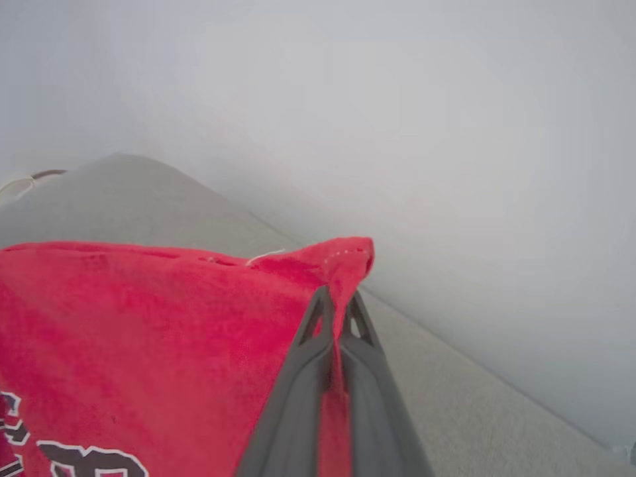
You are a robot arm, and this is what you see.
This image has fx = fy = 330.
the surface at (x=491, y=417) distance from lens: 33 cm
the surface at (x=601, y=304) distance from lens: 37 cm
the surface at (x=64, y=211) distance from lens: 48 cm
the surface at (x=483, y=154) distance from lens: 35 cm
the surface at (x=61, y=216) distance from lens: 47 cm
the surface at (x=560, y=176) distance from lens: 31 cm
